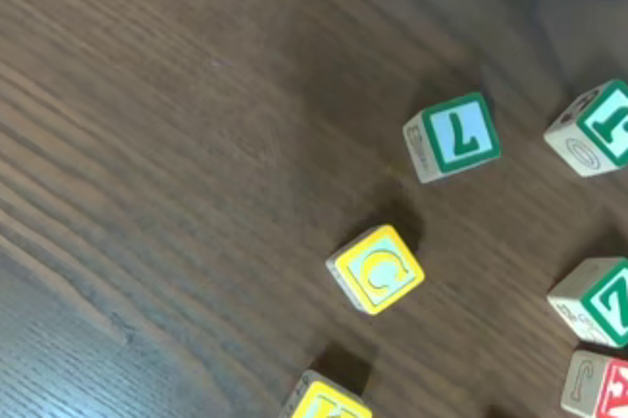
the yellow-faced cube near x=372, y=266 broader than 6cm
Return a boolean.
Answer:
False
